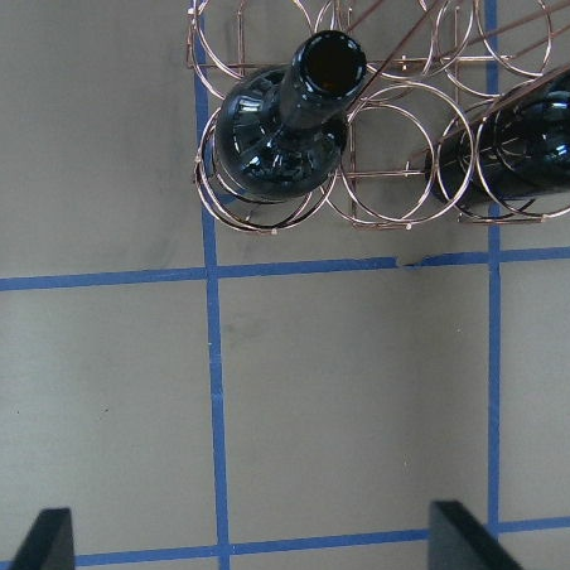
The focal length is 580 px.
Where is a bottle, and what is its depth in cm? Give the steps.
Pixel: (280, 131)
Endpoints: (226, 97), (346, 131)
Span in the image = sqrt((346 - 226)^2 + (131 - 97)^2) = 125 px
True span ≈ 6.6 cm
Distance = focal length * true span / span in the image = 580 * 6.6 / 125 = 30.6 cm
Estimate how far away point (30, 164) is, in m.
0.462
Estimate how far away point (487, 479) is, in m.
0.506
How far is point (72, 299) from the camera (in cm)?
47.4
